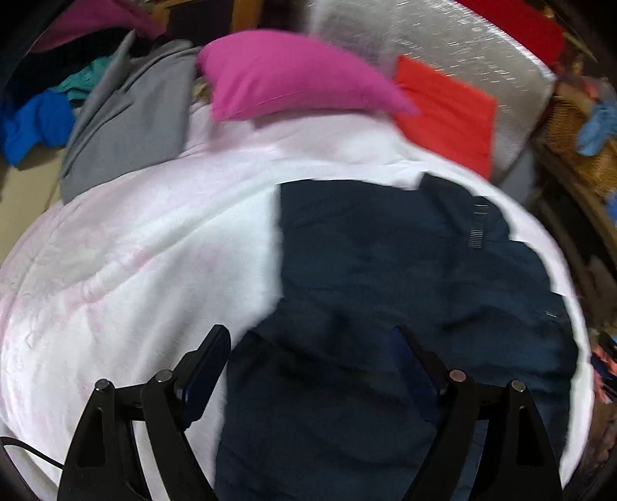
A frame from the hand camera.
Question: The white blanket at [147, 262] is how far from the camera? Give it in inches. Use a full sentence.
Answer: The distance from the camera to the white blanket at [147, 262] comes out to 7.6 inches.

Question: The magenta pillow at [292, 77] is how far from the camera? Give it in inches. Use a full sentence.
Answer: The distance from the camera to the magenta pillow at [292, 77] comes out to 10.0 inches.

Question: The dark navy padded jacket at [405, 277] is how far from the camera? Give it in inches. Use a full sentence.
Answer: The distance from the camera to the dark navy padded jacket at [405, 277] comes out to 7.1 inches.

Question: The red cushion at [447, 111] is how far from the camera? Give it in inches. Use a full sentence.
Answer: The distance from the camera to the red cushion at [447, 111] comes out to 20.4 inches.

